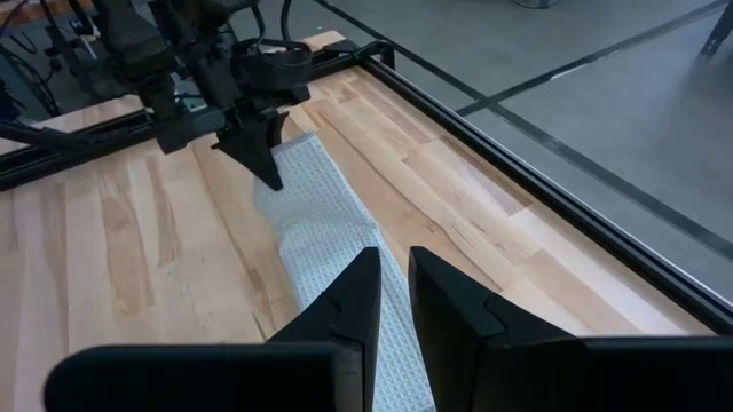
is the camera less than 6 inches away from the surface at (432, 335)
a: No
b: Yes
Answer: b
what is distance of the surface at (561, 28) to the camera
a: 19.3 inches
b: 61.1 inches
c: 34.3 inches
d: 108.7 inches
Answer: d
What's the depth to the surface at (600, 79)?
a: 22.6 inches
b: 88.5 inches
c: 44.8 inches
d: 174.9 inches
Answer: b
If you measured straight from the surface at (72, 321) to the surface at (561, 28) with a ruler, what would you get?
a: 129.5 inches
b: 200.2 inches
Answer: a
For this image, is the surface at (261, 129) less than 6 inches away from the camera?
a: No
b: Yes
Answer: a
